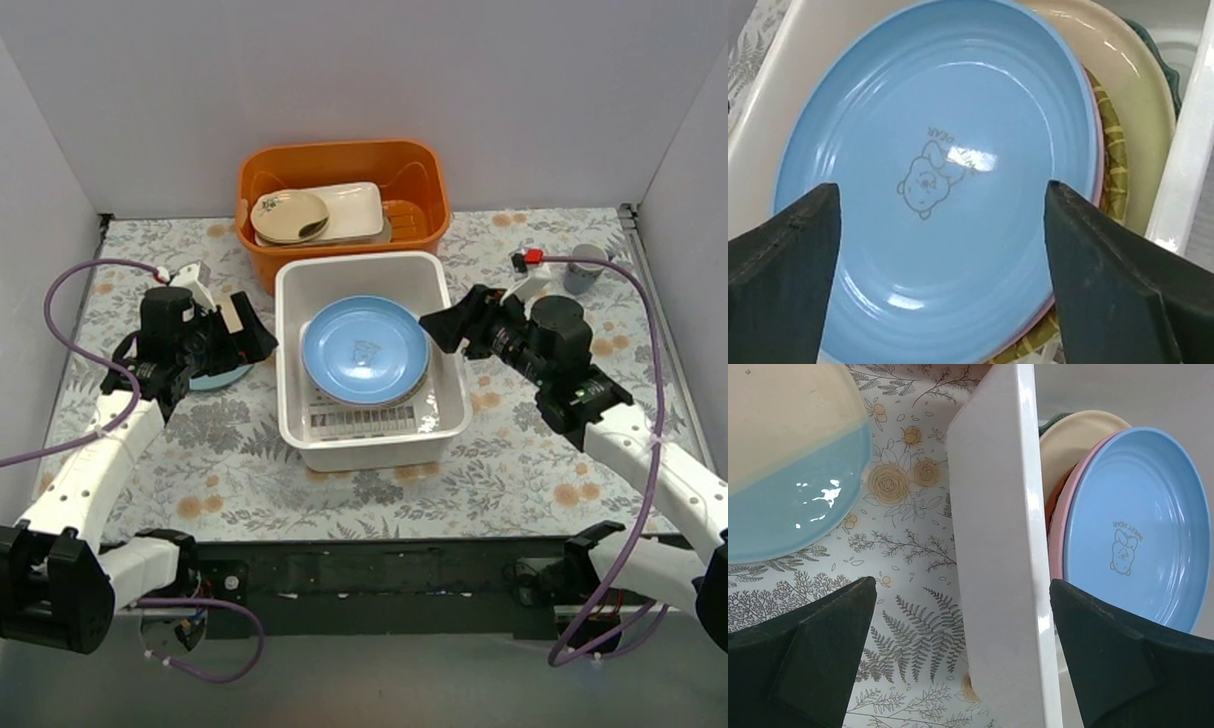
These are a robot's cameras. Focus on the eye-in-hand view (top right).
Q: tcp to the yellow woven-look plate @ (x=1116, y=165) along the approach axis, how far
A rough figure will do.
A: Still 60 millimeters.
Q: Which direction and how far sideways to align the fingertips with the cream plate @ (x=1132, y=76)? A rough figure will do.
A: 94 millimeters right or so.
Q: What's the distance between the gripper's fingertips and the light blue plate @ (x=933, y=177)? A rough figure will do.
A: Estimated at 145 millimeters.
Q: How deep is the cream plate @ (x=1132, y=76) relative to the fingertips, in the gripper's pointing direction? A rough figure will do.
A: Close to 117 millimeters.
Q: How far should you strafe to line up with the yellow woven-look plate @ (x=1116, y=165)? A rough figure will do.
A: Something like 75 millimeters right.
